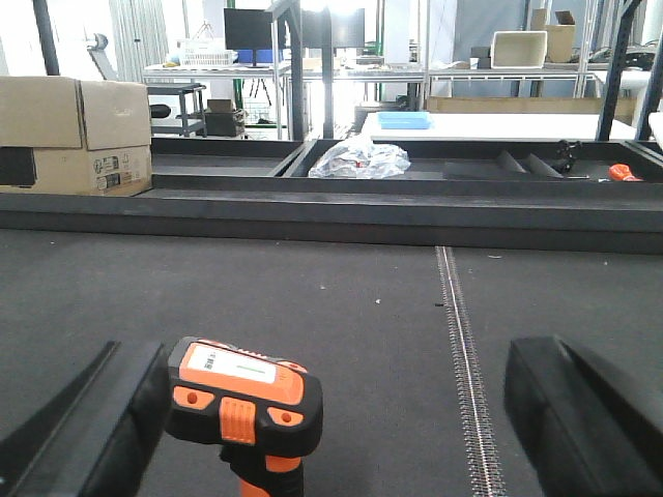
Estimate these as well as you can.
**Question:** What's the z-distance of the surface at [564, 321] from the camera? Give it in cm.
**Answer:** 70.4 cm

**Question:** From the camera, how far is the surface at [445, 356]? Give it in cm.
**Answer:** 63.3 cm

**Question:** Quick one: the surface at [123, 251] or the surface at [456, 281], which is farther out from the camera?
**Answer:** the surface at [123, 251]

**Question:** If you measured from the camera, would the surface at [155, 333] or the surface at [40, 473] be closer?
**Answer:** the surface at [40, 473]

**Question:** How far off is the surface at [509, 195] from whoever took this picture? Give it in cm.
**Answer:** 114.5 cm

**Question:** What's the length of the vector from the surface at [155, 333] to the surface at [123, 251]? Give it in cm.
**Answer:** 31.0 cm

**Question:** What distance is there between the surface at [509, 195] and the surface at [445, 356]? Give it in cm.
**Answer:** 61.8 cm

